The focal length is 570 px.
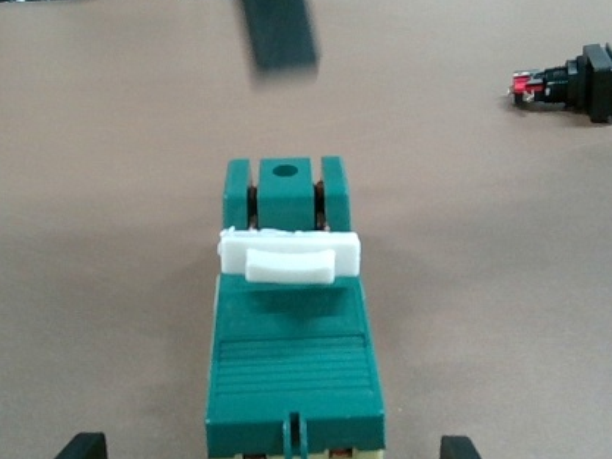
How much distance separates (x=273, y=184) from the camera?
0.188 m

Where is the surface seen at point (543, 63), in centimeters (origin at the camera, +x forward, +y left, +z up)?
(43.6, -18.1, 12.6)

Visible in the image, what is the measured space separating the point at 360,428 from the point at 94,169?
22.6cm

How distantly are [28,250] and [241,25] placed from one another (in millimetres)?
372

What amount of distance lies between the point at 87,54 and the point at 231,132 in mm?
214

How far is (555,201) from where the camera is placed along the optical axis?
0.266 meters

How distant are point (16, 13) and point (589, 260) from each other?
2.051 ft

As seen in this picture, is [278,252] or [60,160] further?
[60,160]

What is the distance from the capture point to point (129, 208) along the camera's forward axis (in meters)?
0.269

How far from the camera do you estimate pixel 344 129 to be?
13.38 inches

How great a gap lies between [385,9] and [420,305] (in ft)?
1.497

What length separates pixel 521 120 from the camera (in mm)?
347

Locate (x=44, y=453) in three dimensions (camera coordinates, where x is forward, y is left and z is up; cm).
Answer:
(15.6, 7.3, -6.3)

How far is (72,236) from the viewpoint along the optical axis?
25.0cm

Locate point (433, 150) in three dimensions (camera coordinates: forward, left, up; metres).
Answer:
(0.314, -0.070, 0.043)

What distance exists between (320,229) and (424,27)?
0.401m

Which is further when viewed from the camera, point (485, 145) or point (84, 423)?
point (485, 145)

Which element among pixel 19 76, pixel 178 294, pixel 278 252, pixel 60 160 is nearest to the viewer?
pixel 278 252

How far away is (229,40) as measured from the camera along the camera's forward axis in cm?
50.6

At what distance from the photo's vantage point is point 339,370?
0.466 ft

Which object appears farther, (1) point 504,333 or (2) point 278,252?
(1) point 504,333

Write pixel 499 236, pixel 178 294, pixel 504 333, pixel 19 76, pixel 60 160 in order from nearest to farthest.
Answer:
pixel 504 333, pixel 178 294, pixel 499 236, pixel 60 160, pixel 19 76

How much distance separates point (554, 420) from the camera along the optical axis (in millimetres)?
162
